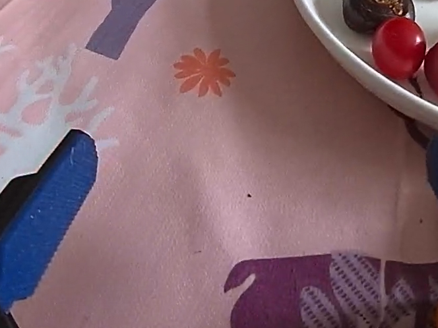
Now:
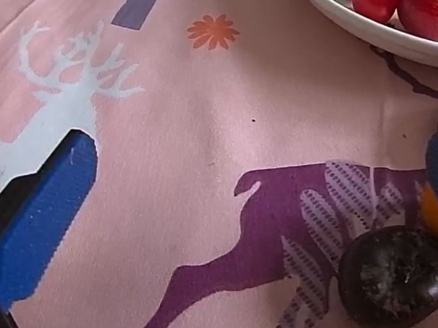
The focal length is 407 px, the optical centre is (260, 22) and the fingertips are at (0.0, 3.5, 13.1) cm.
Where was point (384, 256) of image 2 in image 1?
out of view
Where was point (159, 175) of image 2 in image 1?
[135, 259]
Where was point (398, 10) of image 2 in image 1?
[426, 65]
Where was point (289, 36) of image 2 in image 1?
[294, 84]
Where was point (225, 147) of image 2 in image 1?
[213, 230]
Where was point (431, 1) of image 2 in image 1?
out of view
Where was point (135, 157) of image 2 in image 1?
[107, 233]
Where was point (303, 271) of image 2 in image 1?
out of view
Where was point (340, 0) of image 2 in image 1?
[355, 42]
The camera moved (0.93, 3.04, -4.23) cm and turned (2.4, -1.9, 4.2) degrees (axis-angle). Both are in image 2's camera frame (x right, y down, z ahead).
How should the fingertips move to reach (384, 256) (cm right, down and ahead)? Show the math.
Match in image 1: out of view, so can't triangulate
Depth by eye ≈ 11.9 cm
Right of the camera ≈ 4.3 cm
Down from the camera ≈ 8.1 cm
Offset = (right, down, depth) − fingertips = (4.3, 8.1, 11.9) − (0.0, 3.5, 13.1) = (4.3, 4.6, -1.2) cm
Between the fingers? no
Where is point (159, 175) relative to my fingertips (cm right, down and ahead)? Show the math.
Match in image 1: (135, 259)
Lens distortion: too large to triangulate
Depth by eye ≈ 17.3 cm
Right of the camera ≈ -4.6 cm
Down from the camera ≈ 7.0 cm
Offset = (right, down, depth) − fingertips = (-4.6, 7.0, 17.3) − (0.0, 3.5, 13.1) = (-4.6, 3.5, 4.2) cm
Between the fingers? no
